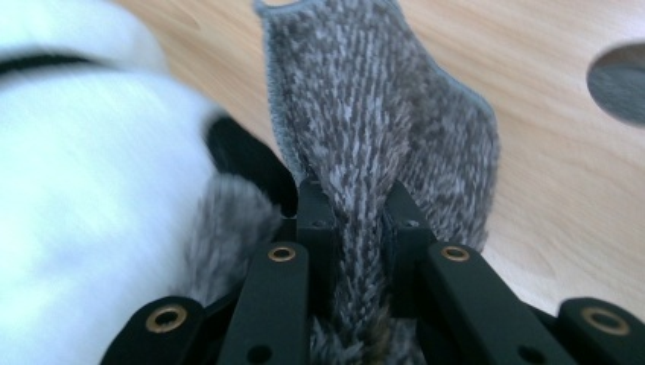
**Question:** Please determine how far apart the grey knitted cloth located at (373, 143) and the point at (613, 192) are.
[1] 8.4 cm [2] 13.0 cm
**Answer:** [2]

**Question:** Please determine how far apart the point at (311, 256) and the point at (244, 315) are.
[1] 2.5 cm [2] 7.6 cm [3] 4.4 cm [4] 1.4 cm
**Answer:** [1]

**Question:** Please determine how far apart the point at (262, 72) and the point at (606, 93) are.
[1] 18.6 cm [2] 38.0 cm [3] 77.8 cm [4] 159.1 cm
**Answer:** [1]

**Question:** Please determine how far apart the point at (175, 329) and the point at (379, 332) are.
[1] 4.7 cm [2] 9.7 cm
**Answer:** [1]

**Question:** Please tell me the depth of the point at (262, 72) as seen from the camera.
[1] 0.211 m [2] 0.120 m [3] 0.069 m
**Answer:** [1]

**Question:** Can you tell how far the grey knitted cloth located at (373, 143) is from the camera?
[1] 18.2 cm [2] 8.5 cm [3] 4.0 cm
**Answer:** [2]

